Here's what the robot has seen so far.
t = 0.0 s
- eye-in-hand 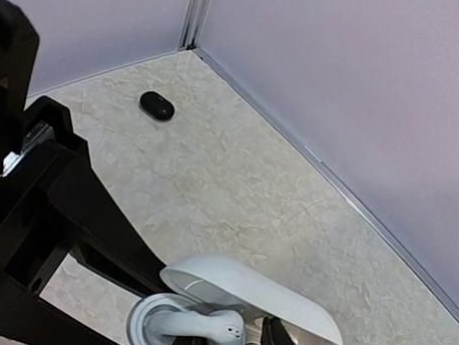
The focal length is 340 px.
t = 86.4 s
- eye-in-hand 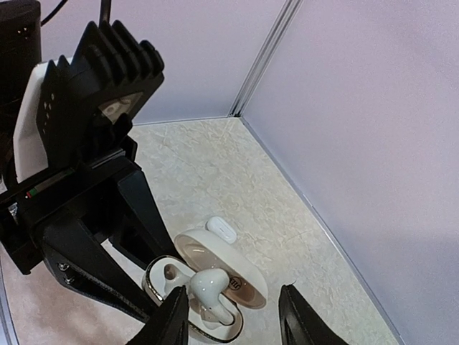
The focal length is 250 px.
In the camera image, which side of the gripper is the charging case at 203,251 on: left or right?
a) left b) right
a
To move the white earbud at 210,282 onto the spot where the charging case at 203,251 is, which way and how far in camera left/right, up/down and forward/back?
0.4 cm to the left, then 1.0 cm up, then 1.1 cm forward.
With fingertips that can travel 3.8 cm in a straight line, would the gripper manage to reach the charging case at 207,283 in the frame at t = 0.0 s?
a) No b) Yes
b
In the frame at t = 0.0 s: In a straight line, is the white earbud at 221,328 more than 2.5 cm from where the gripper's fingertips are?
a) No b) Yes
a
